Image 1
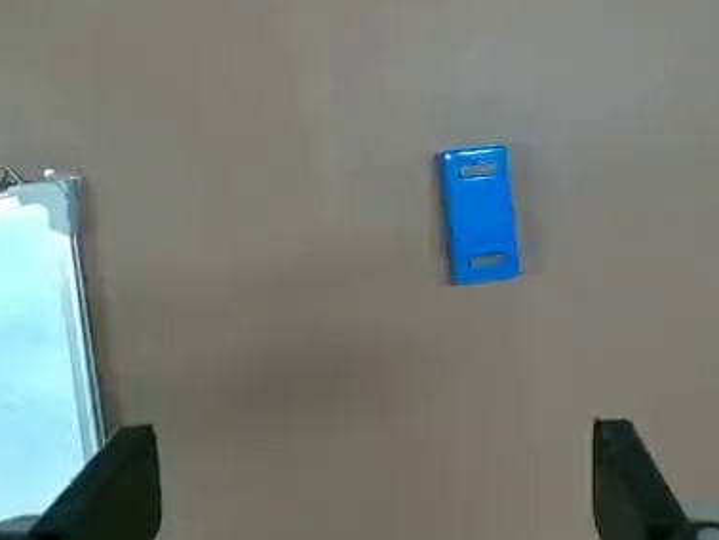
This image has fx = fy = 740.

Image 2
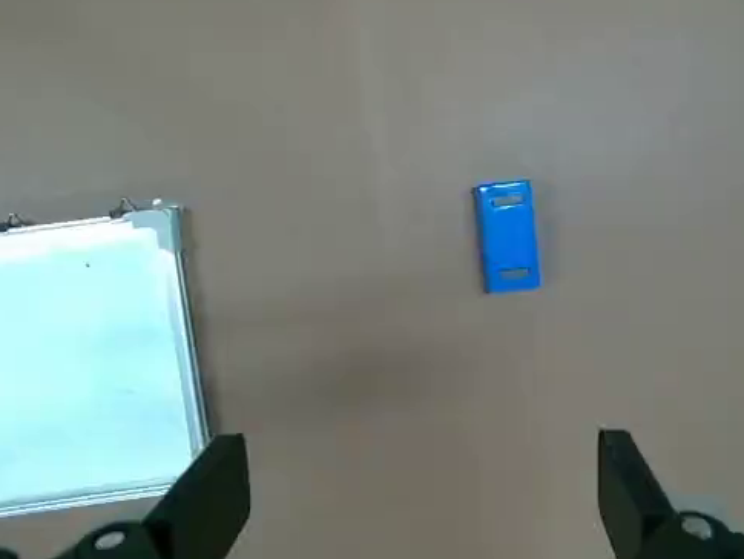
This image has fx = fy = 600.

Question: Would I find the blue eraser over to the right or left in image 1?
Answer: right

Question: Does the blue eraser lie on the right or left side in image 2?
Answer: right

